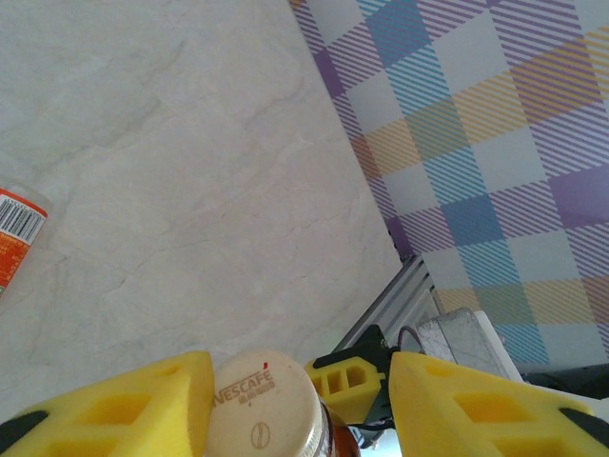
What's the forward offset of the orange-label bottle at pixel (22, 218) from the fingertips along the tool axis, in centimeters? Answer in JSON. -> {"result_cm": 17.7}
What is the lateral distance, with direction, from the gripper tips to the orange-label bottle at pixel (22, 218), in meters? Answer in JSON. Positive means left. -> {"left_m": 0.201}
